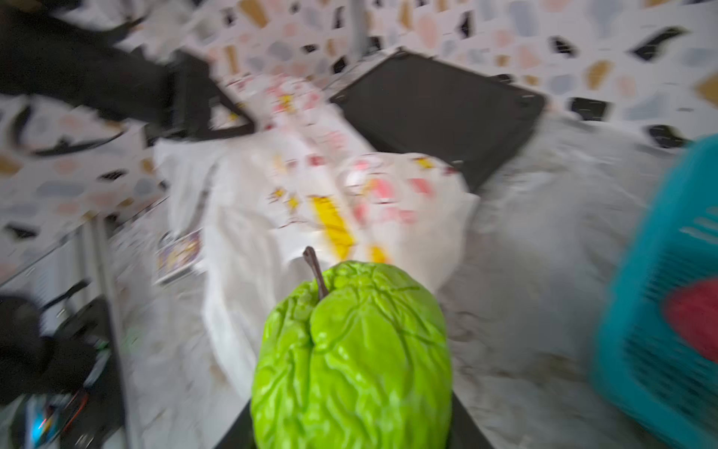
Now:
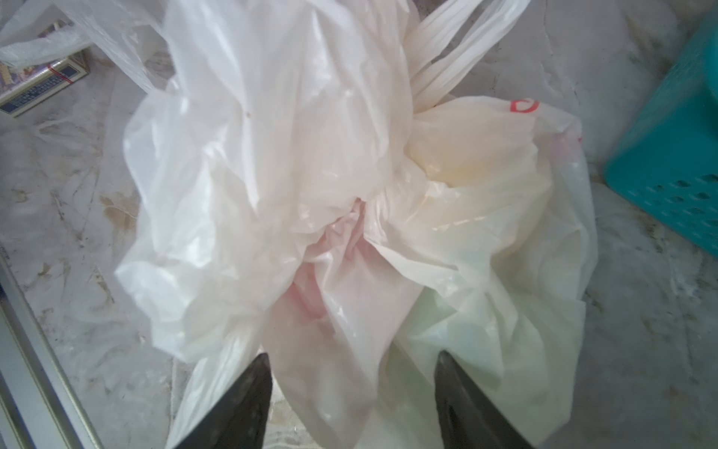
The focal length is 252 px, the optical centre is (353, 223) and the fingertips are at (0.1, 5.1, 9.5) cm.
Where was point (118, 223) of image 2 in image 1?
[217, 378]
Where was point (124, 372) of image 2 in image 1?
out of view
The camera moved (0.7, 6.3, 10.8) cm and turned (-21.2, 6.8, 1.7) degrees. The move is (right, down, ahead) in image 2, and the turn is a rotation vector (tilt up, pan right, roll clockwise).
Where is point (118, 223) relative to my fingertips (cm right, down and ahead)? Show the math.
Same point in image 1: (217, 378)
Lens distortion: small
With the camera's turn undone = (217, 378) rotated by (21.2, -6.8, -1.7) degrees = (202, 279)
Disparity in x = 202 - 118 = 84 px
Pixels from centre = 202 - 353 = -151 px
Depth = (focal length × move right - pixels from centre × move ahead) / disparity = (252 × 0.7 - (-151) × 10.8) / 84 = (176.4 - (-1630.8)) / 84 = 1807.2 / 84 = 21.5 cm
Right of the camera = (x - centre x) × depth / focal length = (118 - 353) × 21.5 / 252 = -20.0 cm
Down from the camera = (y - centre y) × depth / focal length = (223 - 223) × 21.5 / 252 = 0.0 cm
Offset = (right, down, depth) - fingertips = (-20.0, 0.0, 21.5) - (0.1, 5.1, 9.5) = (-20.1, -5.1, 12.0) cm
If I closed now, would that point be between the fingertips? no
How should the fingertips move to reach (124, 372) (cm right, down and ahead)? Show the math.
Same point in image 1: out of view, so can't triangulate
Depth by eye ≈ 19.5 cm
Right of the camera ≈ -17.8 cm
Down from the camera ≈ 10.8 cm
Offset = (right, down, depth) - fingertips = (-17.8, 10.8, 19.5) - (0.1, 5.1, 9.5) = (-17.9, 5.7, 10.0) cm
If I closed now, would that point be between the fingertips? no
